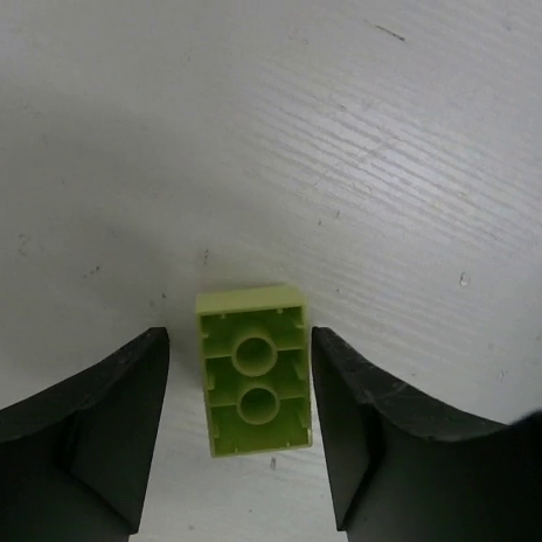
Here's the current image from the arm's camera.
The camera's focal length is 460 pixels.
Does the lime green lego fit in 2 in of space side to side? Yes or no? yes
Okay, and how long is the lime green lego? 2 in
What's the distance from my viewpoint to the lime green lego? 5 in
